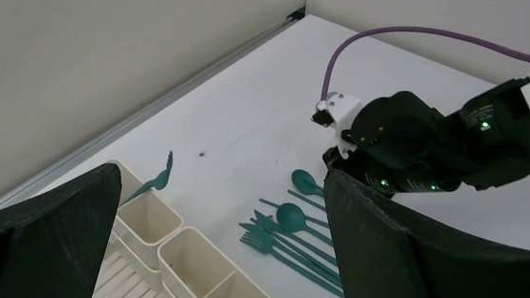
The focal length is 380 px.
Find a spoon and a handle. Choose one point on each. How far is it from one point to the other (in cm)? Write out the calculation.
Spoon: at (304, 182), depth: about 59.9 cm
Handle: at (276, 254), depth: about 51.7 cm
Gap across the image: about 10.3 cm
Depth gap = 59.9 - 51.7 = 8.2 cm
Distance = sqrt(gap across the image^2 + depth gap^2) = sqrt(10.3^2 + 8.2^2) = 13.2 cm
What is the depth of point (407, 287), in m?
0.077
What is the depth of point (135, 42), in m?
0.679
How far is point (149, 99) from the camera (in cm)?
77.8
